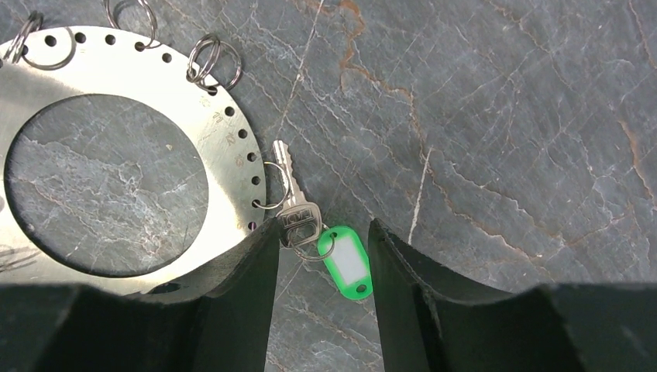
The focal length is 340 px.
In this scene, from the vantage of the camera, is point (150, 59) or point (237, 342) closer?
point (237, 342)

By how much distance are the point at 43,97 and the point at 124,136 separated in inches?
1.34

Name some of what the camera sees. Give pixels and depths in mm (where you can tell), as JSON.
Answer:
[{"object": "keyring", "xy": [232, 147]}, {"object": "table", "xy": [503, 116], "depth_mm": 178}]

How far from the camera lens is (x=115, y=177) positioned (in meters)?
0.154

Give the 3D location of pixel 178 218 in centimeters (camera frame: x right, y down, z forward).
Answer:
(-7.2, 1.5, 16.2)

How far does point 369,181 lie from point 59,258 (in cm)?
15.5

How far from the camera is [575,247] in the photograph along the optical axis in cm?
20.6

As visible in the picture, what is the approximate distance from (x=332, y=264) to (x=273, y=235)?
6.4 cm

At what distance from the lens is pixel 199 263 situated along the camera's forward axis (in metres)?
0.168

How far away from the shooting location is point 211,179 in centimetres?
15.9

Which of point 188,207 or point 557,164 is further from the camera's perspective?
point 557,164

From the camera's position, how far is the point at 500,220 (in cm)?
19.2

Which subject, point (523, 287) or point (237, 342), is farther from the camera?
point (523, 287)

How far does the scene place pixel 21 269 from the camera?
0.156m

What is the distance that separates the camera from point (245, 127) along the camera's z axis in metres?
0.155

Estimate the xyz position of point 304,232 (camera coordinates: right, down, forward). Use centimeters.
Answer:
(-1.1, 2.3, 17.3)

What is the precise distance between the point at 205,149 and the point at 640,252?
27.2 centimetres

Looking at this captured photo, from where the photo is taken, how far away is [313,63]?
156mm
